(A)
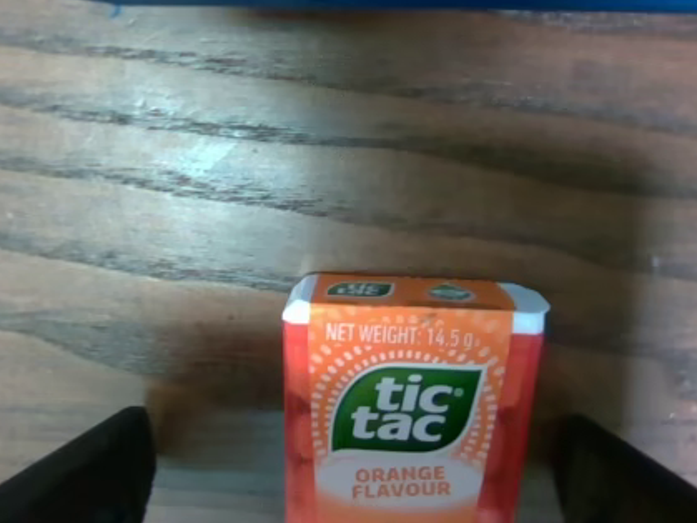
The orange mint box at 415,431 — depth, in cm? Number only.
8.2
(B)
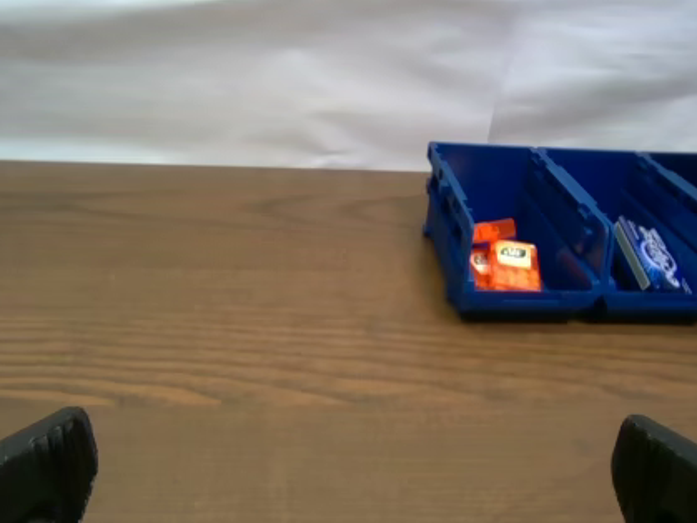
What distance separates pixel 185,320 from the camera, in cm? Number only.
38.4
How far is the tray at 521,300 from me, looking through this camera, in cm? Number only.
38.3
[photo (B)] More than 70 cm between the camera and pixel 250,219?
no
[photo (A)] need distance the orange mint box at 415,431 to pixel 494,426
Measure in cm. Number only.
1.2
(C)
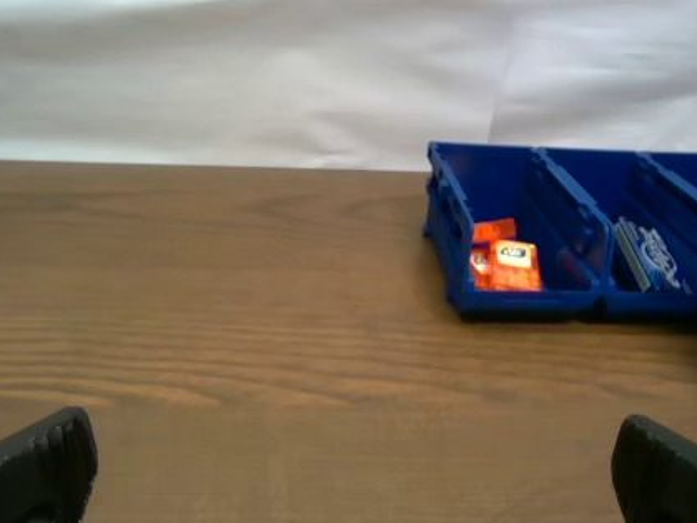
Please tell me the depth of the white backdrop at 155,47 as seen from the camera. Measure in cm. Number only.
53.7
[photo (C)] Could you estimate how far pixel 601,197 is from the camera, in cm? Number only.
51.1
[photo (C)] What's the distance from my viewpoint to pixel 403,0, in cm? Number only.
52.3
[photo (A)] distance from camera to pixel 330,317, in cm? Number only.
7.8
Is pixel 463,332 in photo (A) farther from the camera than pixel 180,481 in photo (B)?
no
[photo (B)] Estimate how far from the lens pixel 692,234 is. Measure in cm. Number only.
41.7
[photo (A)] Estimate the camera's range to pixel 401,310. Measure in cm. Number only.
7.7
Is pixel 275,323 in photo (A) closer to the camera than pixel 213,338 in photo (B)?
yes
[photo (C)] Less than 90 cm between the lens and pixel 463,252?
yes
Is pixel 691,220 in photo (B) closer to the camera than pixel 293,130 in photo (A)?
no
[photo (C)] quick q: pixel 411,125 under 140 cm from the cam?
yes
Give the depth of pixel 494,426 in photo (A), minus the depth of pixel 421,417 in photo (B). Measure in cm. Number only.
-24.2
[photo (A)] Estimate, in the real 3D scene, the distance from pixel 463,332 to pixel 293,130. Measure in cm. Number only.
4.1
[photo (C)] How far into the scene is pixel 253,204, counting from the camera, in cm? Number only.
54.1
